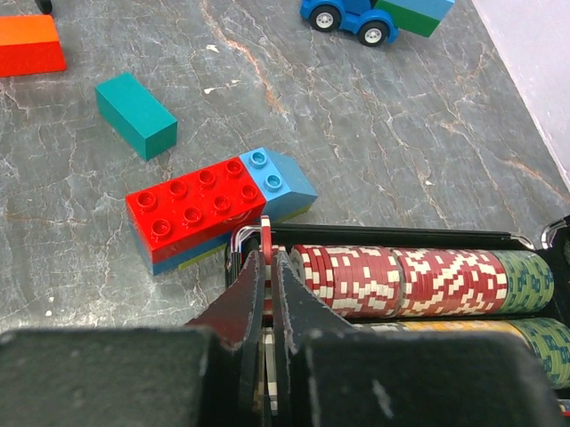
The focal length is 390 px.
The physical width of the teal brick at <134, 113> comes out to 3.3 cm.
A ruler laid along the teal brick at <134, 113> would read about 5.6 cm.
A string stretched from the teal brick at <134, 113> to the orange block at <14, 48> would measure 8.8 cm.
